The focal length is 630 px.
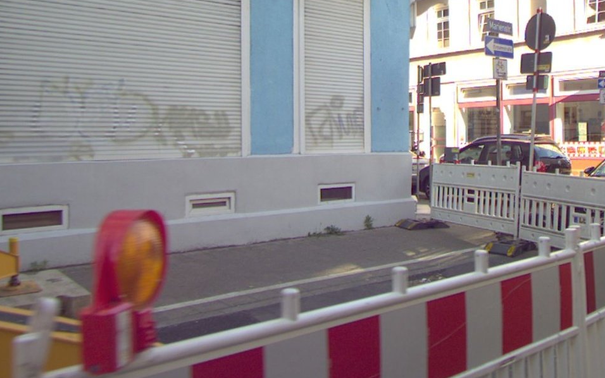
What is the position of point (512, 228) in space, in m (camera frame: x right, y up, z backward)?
(2.93, -0.53, -8.73)

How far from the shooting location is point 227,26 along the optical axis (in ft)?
27.5

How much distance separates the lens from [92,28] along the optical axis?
7.30m

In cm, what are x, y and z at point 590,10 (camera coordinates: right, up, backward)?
(1029, 611, -2149)

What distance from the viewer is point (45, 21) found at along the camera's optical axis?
7.00 meters

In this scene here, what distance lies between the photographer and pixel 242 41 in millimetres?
8506

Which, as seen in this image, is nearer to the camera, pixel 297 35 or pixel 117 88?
pixel 117 88

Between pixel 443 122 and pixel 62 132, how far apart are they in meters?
21.9

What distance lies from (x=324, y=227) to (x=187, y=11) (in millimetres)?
3604

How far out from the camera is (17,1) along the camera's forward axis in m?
6.80

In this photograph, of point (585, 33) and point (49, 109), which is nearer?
point (49, 109)

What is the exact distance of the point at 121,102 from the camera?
7562mm

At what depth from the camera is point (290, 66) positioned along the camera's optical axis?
909cm

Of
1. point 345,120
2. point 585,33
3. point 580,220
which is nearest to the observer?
point 580,220

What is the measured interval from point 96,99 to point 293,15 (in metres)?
3.18

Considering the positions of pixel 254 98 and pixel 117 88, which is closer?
pixel 117 88

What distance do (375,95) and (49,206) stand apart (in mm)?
5266

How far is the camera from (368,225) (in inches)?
395

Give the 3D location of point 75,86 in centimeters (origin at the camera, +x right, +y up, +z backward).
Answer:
(-259, 114, -724)

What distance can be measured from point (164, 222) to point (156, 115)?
4.14 ft

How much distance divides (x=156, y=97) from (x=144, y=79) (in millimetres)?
265

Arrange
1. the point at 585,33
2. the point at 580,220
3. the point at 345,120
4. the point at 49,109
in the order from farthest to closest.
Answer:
the point at 585,33 > the point at 345,120 > the point at 580,220 > the point at 49,109

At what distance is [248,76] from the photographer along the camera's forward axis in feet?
28.4
